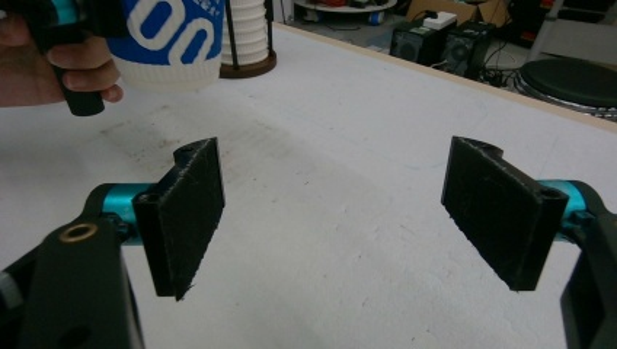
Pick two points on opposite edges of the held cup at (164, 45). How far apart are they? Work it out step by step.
Physical span ≈ 5.6 cm
Opposite edges: (108, 45), (221, 45)
Span in the image = 221 - 108 = 113 px
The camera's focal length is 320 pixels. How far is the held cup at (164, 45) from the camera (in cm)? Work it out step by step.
Distance = focal length · physical span / span in the image = 320 · 5.6 / 113 = 15.9 cm
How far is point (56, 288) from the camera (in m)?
0.05
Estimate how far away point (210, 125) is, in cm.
33.4
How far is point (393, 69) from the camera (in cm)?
45.0
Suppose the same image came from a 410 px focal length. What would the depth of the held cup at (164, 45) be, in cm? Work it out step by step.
Distance = focal length · physical span / span in the image = 410 · 5.6 / 113 = 20.3 cm
